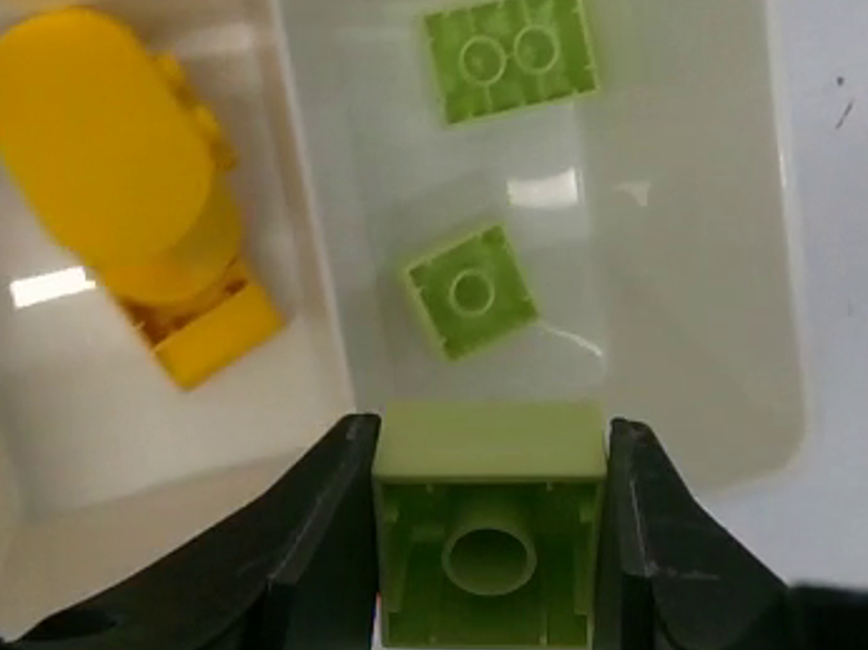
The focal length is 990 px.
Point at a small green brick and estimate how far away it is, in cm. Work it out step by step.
Pixel: (515, 51)
Edges: (436, 70), (587, 36)
Span in the image = √((587 − 436)² + (70 − 36)²) = 155 px
Physical span ≈ 4.5 cm
Distance from the camera = focal length × physical span ÷ span in the image = 990 × 4.5 ÷ 155 = 28.7 cm
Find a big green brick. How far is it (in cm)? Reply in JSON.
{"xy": [487, 488], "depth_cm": 12.7}
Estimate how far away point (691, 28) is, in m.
0.243
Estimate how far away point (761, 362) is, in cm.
24.9
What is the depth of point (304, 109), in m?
0.275
